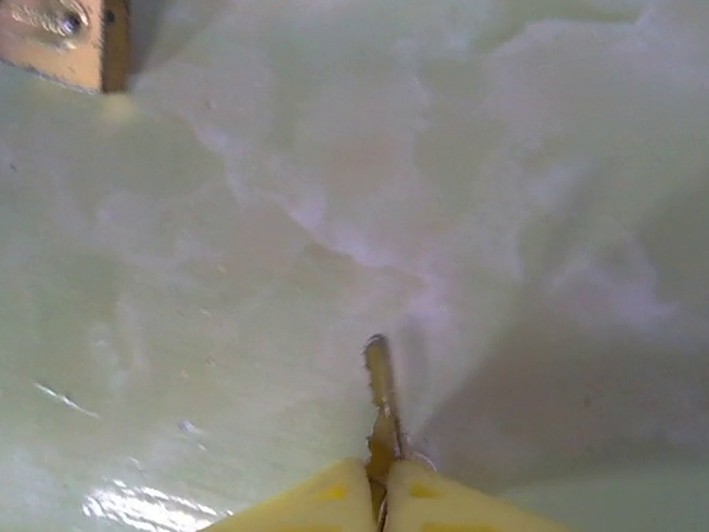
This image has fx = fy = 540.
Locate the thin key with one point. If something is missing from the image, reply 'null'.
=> [378, 387]
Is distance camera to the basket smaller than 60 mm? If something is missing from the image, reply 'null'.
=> null
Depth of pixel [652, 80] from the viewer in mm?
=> 97 mm from the camera.
